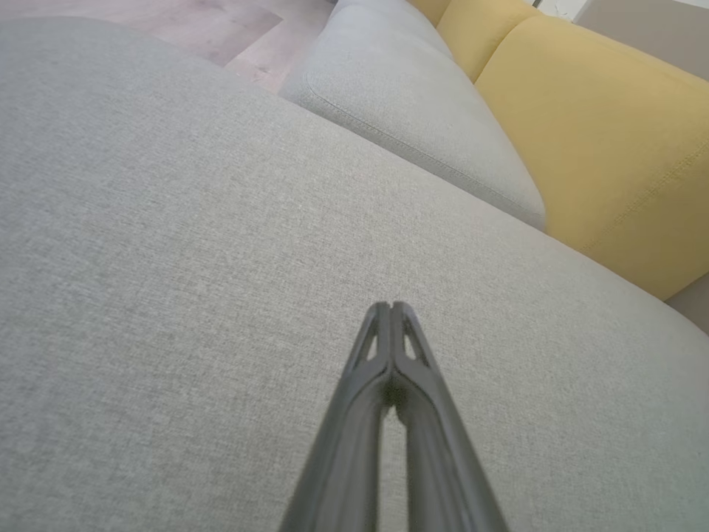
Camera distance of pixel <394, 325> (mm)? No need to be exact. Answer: 90
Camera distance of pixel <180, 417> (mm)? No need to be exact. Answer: 149
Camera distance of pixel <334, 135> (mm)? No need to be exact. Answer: 394
